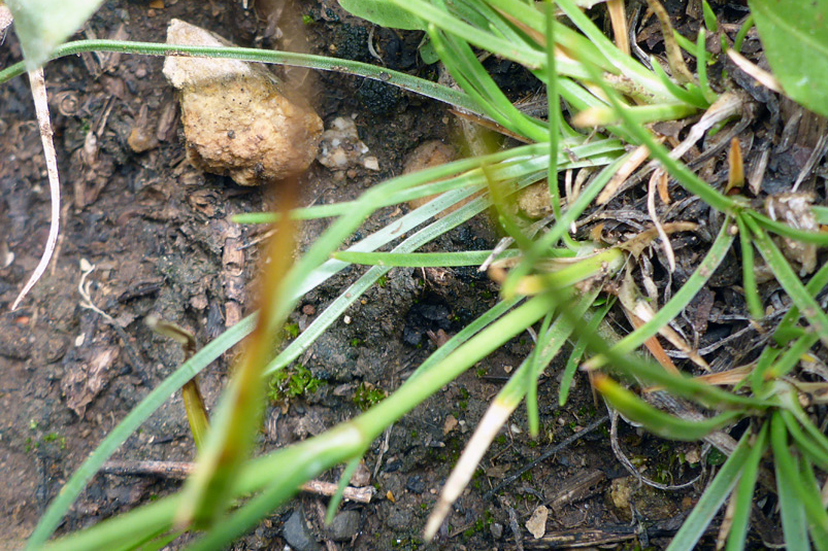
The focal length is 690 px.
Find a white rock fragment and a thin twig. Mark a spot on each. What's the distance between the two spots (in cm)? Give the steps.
White rock fragment: pixel (238, 113), depth ≈ 9.7 cm
Thin twig: pixel (189, 470), depth ≈ 9.0 cm
Offset in the image plane ≈ 4.8 cm
Depth offset = 9.7 - 9.0 = 0.7 cm
Distance = sqrt(offset in the image plane^2 + depth offset^2) = sqrt(4.8^2 + 0.7^2) = 4.9 cm
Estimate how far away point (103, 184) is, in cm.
10.4
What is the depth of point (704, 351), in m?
0.080
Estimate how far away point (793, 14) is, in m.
0.070
